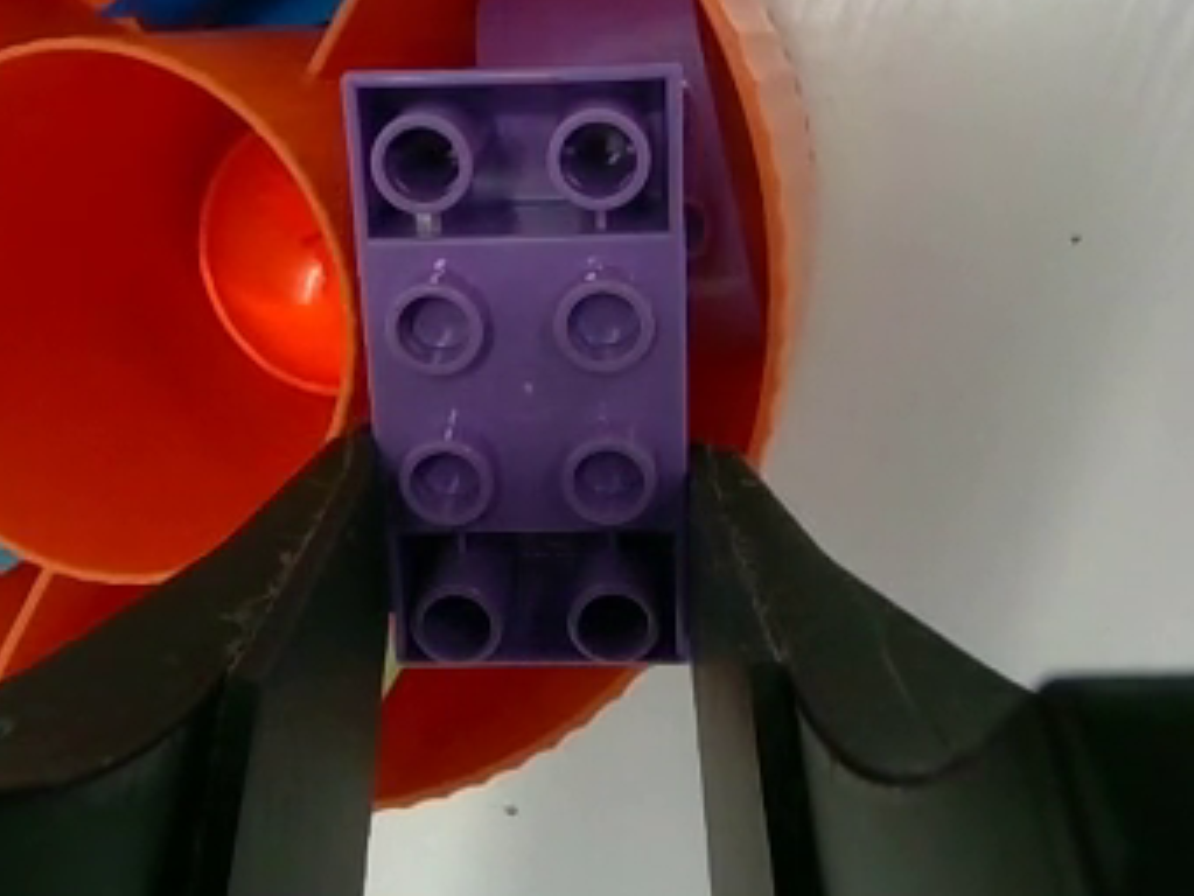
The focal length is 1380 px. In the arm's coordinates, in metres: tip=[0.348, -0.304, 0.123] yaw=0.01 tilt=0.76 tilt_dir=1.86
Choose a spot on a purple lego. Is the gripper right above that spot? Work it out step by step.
Purple lego: pixel (516, 197)
Going straight down, the gripper lands at: (542, 476)
Offset right in the image: about 0.002 m
Offset up in the image: about 0.031 m
Image right, in the arm's axes = (cos(yaw), sin(yaw)) = (cos(0.01), sin(0.01)) = (1.000, 0.010)
Image up, in the arm's axes = (-sin(yaw), cos(yaw)) = (-0.010, 1.000)
Move = offset right * image right + offset up * image up = 0.002 * (1.000, 0.010) + 0.031 * (-0.010, 1.000) = (0.002, 0.031) m
New position = tip + move = (0.348, -0.304) + (0.002, 0.031) = (0.350, -0.273) m
Distance to move = sqrt(0.002^2 + 0.031^2) = 0.031 m
Lined up (within 0.02 m)? 0.031 >= 0.02, so no
